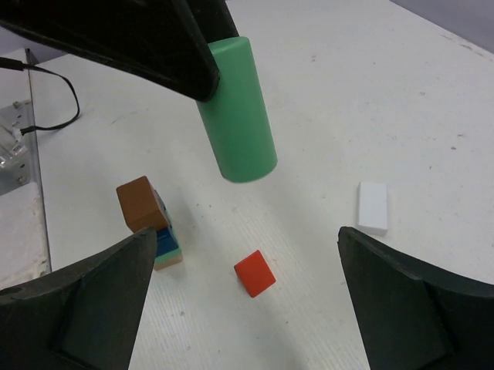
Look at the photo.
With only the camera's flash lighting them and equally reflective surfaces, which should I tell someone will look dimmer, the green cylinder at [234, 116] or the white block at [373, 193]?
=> The white block
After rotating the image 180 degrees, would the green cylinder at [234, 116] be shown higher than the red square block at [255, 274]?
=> No
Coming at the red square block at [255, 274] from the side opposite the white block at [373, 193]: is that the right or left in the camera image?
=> Left
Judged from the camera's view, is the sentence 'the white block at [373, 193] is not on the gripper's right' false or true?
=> False
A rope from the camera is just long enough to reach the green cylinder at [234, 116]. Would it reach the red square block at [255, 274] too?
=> No
